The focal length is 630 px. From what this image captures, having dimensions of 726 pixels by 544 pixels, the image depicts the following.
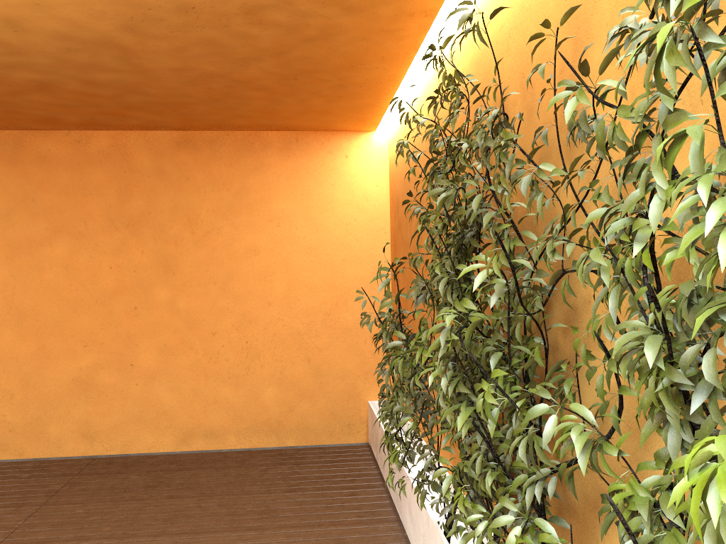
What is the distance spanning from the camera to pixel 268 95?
479 centimetres

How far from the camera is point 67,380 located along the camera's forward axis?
5.77 m

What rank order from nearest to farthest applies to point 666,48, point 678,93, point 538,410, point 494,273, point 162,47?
point 666,48
point 678,93
point 538,410
point 494,273
point 162,47

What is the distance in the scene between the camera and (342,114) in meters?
5.40

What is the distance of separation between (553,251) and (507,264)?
324 millimetres

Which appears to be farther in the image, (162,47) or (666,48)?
(162,47)

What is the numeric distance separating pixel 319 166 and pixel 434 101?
10.3 ft

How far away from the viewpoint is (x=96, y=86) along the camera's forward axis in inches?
176

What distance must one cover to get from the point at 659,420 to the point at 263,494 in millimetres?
3927

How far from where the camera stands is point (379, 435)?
5.18 metres

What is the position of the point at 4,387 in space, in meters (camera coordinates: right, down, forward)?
(-3.26, 1.05, 5.72)

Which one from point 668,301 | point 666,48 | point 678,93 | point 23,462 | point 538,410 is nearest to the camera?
point 666,48

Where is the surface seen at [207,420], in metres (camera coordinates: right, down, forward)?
(-1.46, 1.39, 5.90)

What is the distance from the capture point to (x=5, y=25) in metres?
3.36

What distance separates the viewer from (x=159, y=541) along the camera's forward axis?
12.6 ft

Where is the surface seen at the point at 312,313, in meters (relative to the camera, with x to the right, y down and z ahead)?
(-0.48, 0.40, 6.00)

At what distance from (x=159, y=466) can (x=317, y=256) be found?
232 centimetres

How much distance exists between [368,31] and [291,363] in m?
3.37

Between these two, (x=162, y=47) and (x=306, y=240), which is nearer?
(x=162, y=47)

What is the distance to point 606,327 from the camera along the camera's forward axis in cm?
149

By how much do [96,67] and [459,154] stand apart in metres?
2.95

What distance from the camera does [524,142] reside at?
8.02 ft

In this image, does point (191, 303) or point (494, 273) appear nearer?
point (494, 273)
